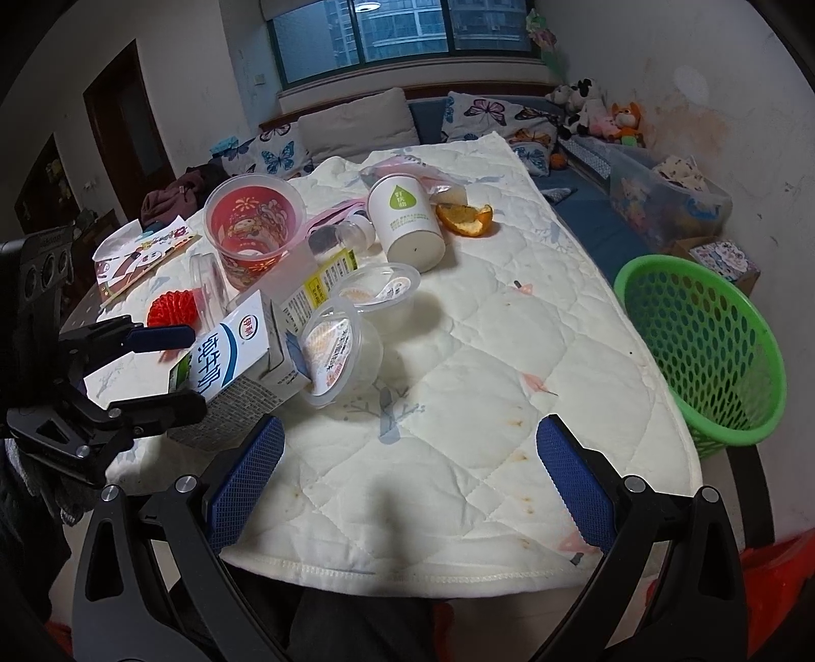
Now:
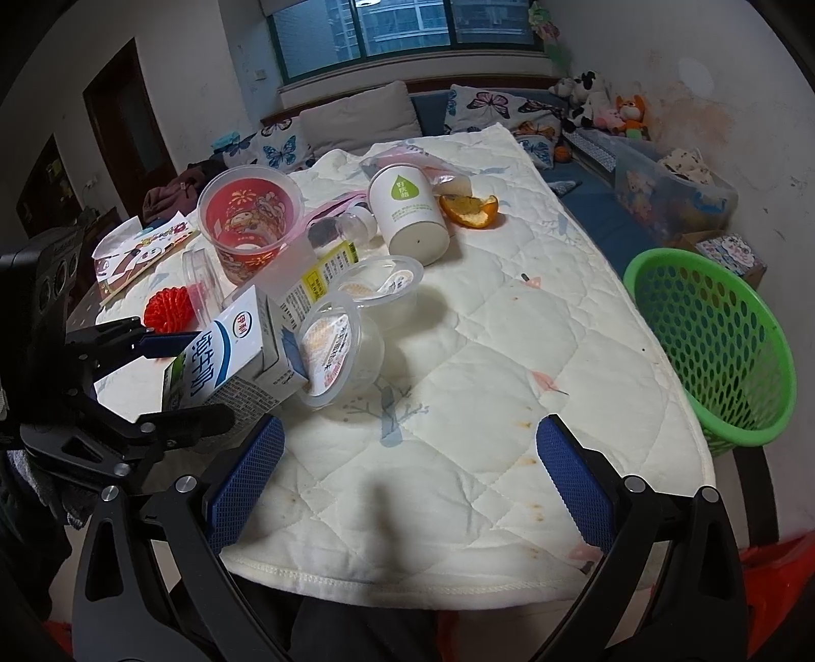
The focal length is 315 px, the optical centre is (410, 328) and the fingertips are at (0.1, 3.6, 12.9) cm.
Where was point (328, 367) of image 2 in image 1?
[330, 368]
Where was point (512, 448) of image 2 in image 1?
[503, 445]
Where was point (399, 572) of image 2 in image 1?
[398, 562]
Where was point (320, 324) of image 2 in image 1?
[322, 328]
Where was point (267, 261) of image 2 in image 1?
[269, 267]
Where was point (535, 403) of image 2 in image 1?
[526, 403]
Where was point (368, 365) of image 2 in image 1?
[367, 367]
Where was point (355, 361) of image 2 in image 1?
[356, 363]
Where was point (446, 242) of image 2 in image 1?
[442, 250]
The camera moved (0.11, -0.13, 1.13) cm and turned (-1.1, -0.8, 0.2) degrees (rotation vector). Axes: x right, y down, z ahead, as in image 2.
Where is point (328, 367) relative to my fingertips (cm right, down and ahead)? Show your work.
In image 1: (330, 368)
Lens distortion: small
Without the rotation = (330, 368) rotated by (1.1, 0.8, -0.2) degrees = (335, 362)
Parallax in x = 335 − 328 = 7 px, too small to triangulate
Estimated depth ≈ 16.6 cm
Right of the camera = (x − centre x) × depth ÷ focal length = (328 − 410) × 16.6 ÷ 315 = -4.3 cm
Down from the camera = (y − centre y) × depth ÷ focal length = (367 − 328) × 16.6 ÷ 315 = 2.1 cm
Offset = (right, down, depth) − fingertips = (-4.3, 2.1, 16.6) − (0.1, 3.6, 12.9) = (-4.4, -1.5, 3.7) cm
Would closing now pinch that exact spot? no
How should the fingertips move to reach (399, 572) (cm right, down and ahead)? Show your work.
In image 1: (398, 562)
Lens distortion: too large to triangulate
Estimated depth ≈ 11.7 cm
Right of the camera ≈ -0.5 cm
Down from the camera ≈ 11.6 cm
Offset = (right, down, depth) − fingertips = (-0.5, 11.6, 11.7) − (0.1, 3.6, 12.9) = (-0.6, 8.0, -1.2) cm
Would closing now pinch that exact spot? no
